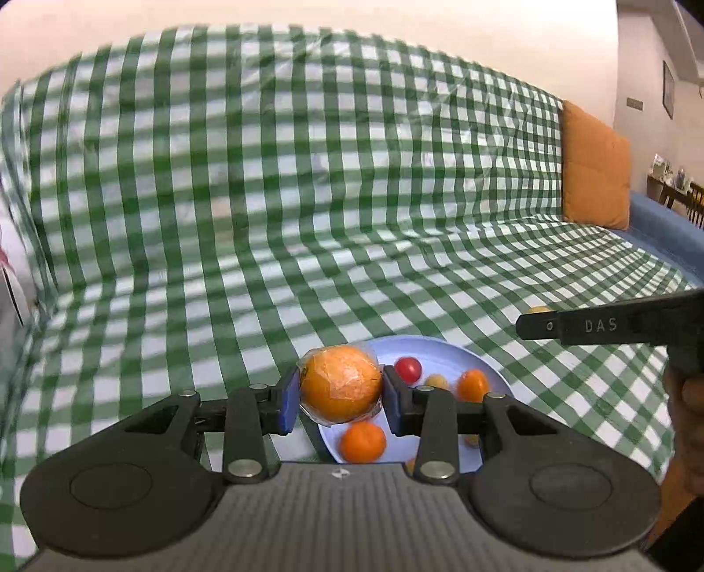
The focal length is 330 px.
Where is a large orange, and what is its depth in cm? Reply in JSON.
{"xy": [340, 383], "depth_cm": 12.9}
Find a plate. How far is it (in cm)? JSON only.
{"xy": [440, 352], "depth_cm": 35.5}
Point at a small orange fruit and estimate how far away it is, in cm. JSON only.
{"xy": [473, 385], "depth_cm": 29.6}
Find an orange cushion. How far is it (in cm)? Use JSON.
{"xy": [594, 172], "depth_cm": 83.0}
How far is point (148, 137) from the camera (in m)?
0.406
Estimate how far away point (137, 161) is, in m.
0.406
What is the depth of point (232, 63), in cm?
42.5
